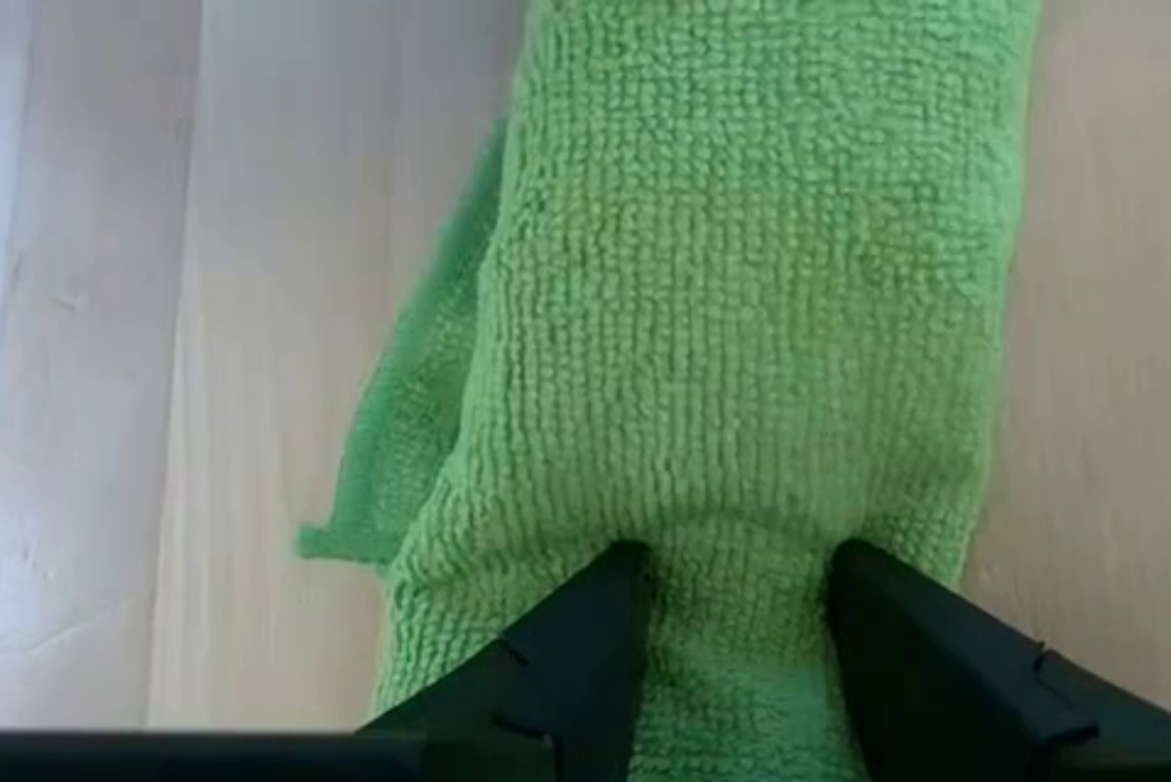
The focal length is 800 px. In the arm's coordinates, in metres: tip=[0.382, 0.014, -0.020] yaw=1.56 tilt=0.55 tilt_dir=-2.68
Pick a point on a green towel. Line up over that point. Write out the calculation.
Green towel: pixel (687, 371)
Where the gripper would land: (749, 587)
Offset right in the image ≈ -0.003 m
Offset up in the image ≈ 0.026 m
Image right, in the arm's axes = (cos(yaw), sin(yaw)) = (cos(1.56), sin(1.56)) = (0.011, 1.000)
Image up, in the arm's axes = (-sin(yaw), cos(yaw)) = (-1.000, 0.011)
Move = offset right * image right + offset up * image up = -0.003 * (0.011, 1.000) + 0.026 * (-1.000, 0.011) = (-0.026, -0.003) m
Target = tip + move = (0.382, 0.014) + (-0.026, -0.003) = (0.356, 0.011) m
Distance to move = sqrt((-0.026)^2 + (-0.003)^2) = 0.026 m
Already lined up (within 0.02 m)? 0.026 >= 0.02, so no
